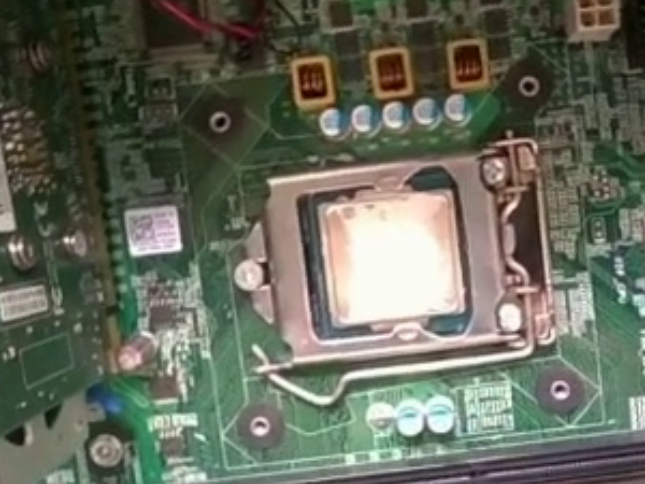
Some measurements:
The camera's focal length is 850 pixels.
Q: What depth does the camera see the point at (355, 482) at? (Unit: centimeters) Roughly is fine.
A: 20
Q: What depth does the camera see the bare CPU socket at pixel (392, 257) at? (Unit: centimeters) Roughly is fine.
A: 20
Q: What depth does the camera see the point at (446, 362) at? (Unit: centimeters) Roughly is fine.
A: 20
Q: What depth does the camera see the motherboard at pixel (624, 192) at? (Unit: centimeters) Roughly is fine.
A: 20
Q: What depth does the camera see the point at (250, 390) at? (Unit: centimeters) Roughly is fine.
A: 21
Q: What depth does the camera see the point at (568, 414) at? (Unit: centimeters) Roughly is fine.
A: 21
